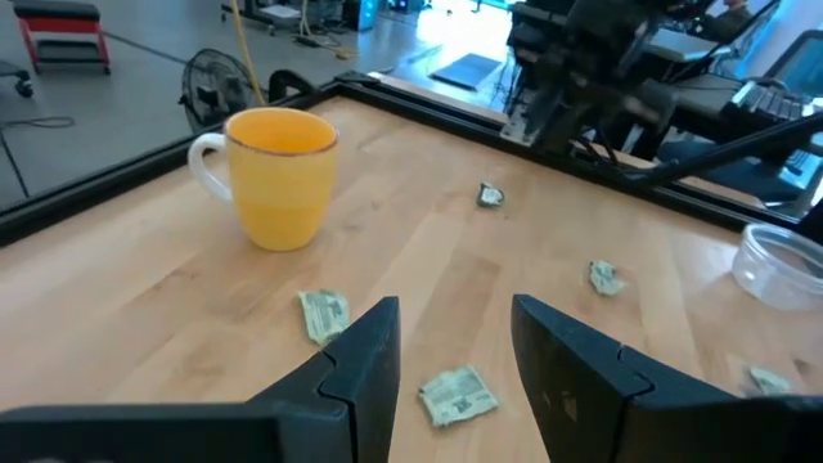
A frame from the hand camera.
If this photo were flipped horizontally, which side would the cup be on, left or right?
right
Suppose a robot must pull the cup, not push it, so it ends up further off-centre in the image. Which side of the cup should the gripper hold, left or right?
left
